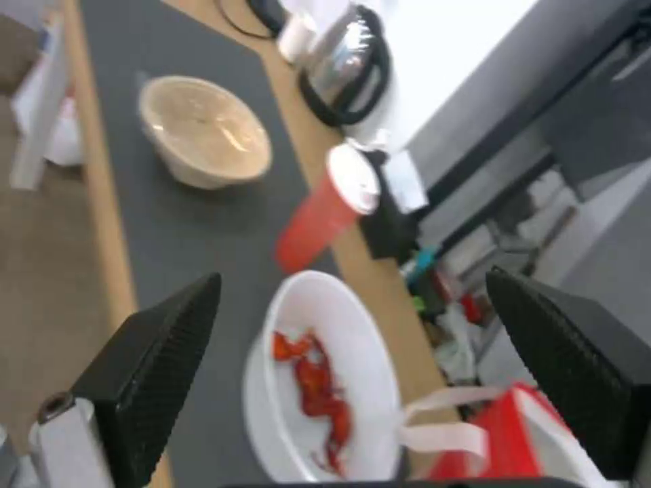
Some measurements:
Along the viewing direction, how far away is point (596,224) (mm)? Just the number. 2263
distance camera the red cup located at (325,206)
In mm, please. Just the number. 486
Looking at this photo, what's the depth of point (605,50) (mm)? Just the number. 707
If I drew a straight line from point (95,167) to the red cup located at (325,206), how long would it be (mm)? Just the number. 304
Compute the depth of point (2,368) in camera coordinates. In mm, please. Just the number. 878
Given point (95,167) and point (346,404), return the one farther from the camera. point (346,404)
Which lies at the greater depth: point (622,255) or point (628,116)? point (622,255)
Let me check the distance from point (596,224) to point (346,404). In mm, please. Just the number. 2550
